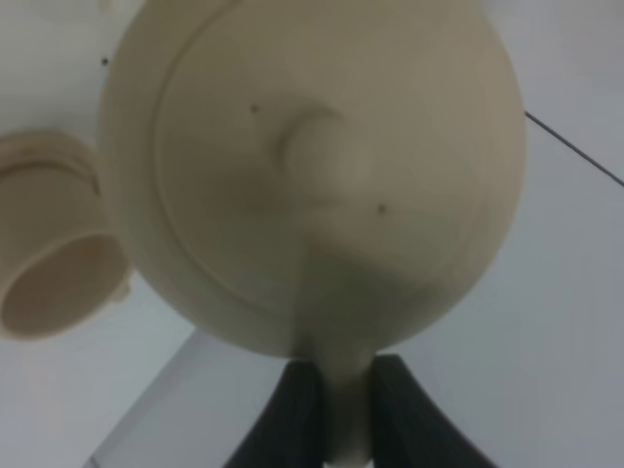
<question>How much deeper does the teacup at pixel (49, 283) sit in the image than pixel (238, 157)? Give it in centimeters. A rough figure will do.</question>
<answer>12</answer>
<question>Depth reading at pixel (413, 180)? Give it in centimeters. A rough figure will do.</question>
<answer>12</answer>
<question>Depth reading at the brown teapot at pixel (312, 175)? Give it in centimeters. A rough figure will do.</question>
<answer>12</answer>
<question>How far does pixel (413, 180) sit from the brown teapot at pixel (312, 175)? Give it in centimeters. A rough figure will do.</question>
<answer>2</answer>
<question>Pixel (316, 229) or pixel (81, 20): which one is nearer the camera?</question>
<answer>pixel (316, 229)</answer>
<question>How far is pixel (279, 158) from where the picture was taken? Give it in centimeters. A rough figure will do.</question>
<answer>12</answer>
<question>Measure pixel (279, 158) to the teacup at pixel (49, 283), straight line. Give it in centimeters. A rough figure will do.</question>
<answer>15</answer>
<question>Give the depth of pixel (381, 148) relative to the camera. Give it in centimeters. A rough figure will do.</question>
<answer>12</answer>
